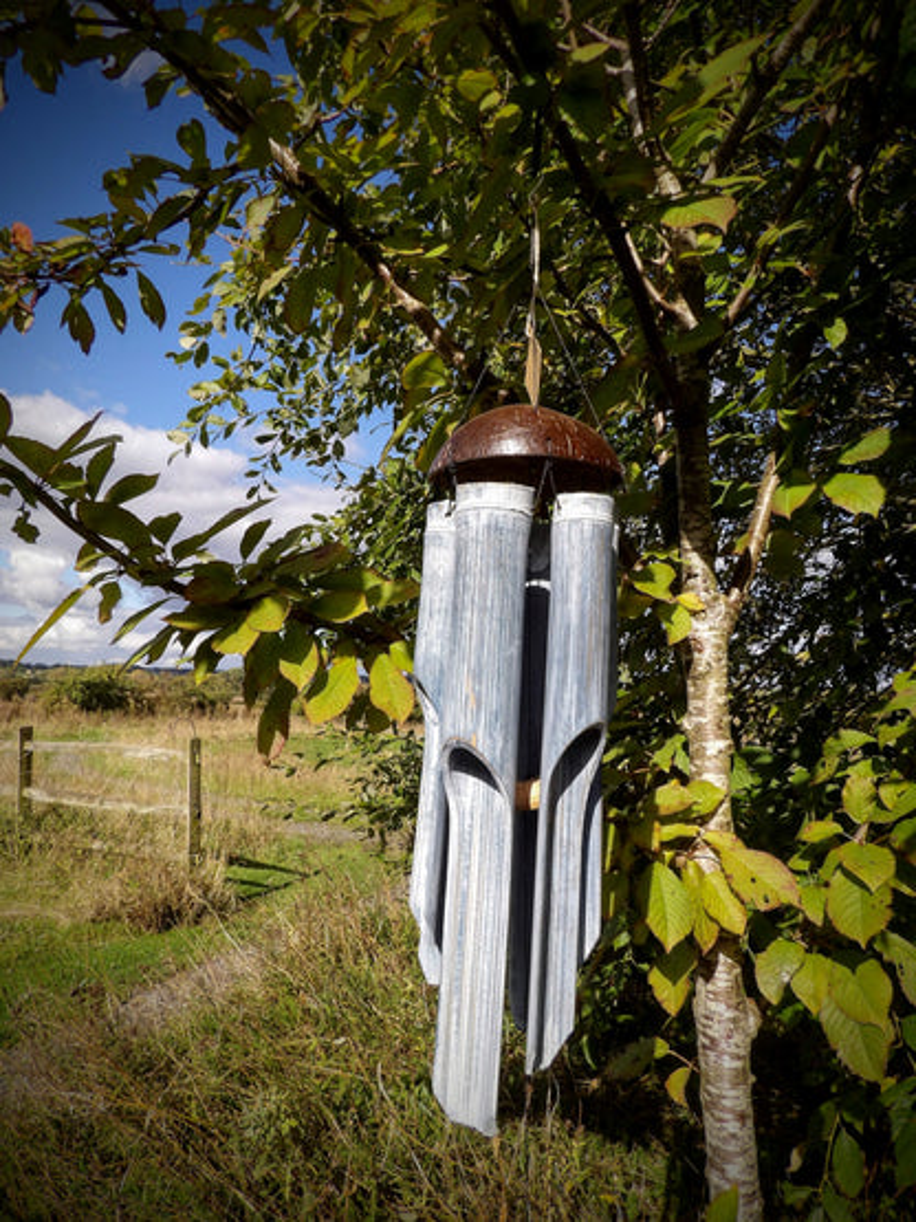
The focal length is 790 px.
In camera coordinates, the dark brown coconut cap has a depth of 51.7 cm.
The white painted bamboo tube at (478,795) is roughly 4.1 cm across.
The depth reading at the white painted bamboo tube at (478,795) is 49.9 cm.
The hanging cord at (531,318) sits 59.6 cm from the camera.
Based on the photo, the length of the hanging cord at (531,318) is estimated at 16.8 cm.
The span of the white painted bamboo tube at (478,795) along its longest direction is 39.8 cm.
